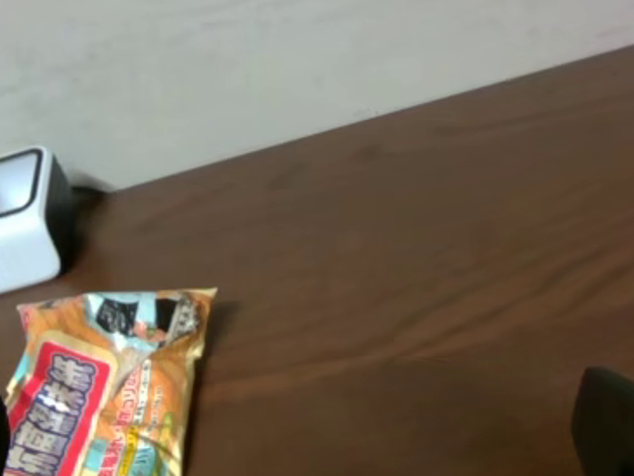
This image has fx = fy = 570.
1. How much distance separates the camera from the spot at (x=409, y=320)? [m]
~0.340 m
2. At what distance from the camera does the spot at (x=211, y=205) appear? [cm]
~51.9 cm
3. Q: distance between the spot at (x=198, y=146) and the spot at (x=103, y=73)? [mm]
~119 mm
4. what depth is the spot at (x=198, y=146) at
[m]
~0.590 m
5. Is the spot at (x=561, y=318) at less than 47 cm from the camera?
yes
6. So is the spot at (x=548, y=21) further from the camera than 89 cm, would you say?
no
